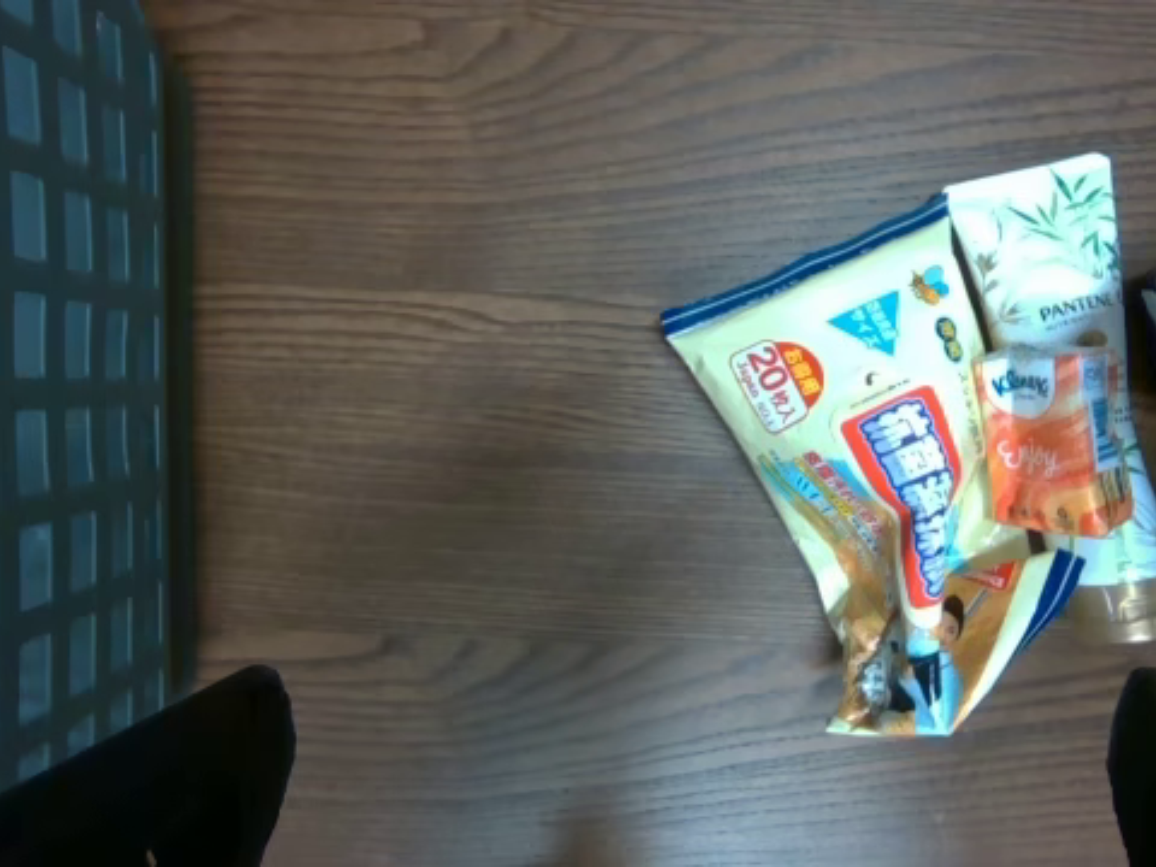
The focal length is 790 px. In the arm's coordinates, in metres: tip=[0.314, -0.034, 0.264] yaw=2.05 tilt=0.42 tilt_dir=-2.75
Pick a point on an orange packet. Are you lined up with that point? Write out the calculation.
Orange packet: at (1046, 386)
Where the gripper would land: (662, 486)
Error right in the image ≈ 0.150 m
Error up in the image ≈ 0.046 m
Image right, in the arm's axes = (cos(yaw), sin(yaw)) = (cos(2.05), sin(2.05)) = (-0.461, 0.887)
Image up, in the arm's axes = (-sin(yaw), cos(yaw)) = (-0.887, -0.461)
Move = error right * image right + error up * image up = 0.150 * (-0.461, 0.887) + 0.046 * (-0.887, -0.461) = (-0.110, 0.112) m
New position = tip + move = (0.314, -0.034) + (-0.110, 0.112) = (0.204, 0.078) m
Distance to move = sqrt((-0.110)^2 + 0.112^2) = 0.157 m
Lined up (within 0.02 m)? 0.157 >= 0.02, so no
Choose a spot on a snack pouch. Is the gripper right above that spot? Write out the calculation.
Snack pouch: at (832, 350)
Where the gripper would land: (662, 486)
Error right in the image ≈ 0.070 m
Error up in the image ≈ 0.062 m
Image right, in the arm's axes = (cos(yaw), sin(yaw)) = (cos(2.05), sin(2.05)) = (-0.461, 0.887)
Image up, in the arm's axes = (-sin(yaw), cos(yaw)) = (-0.887, -0.461)
Move = error right * image right + error up * image up = 0.070 * (-0.461, 0.887) + 0.062 * (-0.887, -0.461) = (-0.087, 0.034) m
New position = tip + move = (0.314, -0.034) + (-0.087, 0.034) = (0.227, 0.000) m
Distance to move = sqrt((-0.087)^2 + 0.034^2) = 0.093 m
Lined up (within 0.02 m)? 0.093 >= 0.02, so no
